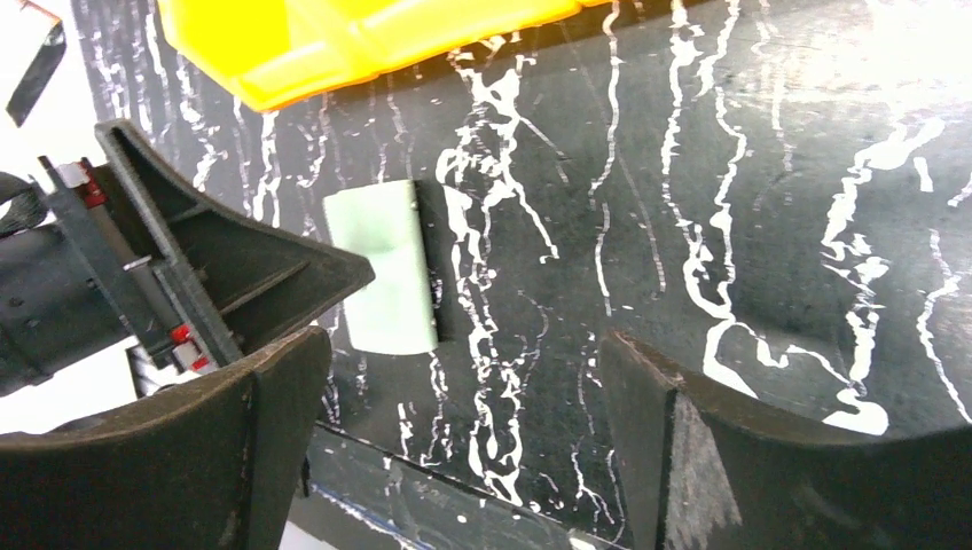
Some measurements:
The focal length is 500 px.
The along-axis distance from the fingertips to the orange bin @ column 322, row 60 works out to 7 inches.
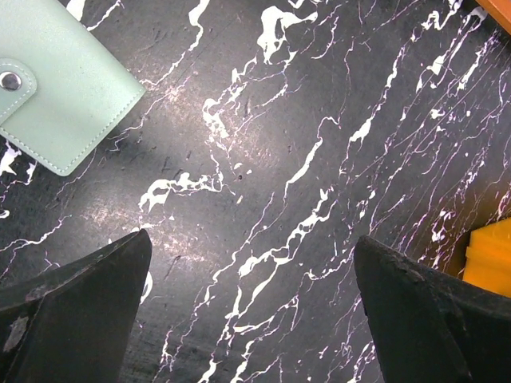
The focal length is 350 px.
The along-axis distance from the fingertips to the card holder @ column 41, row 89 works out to 3 inches.
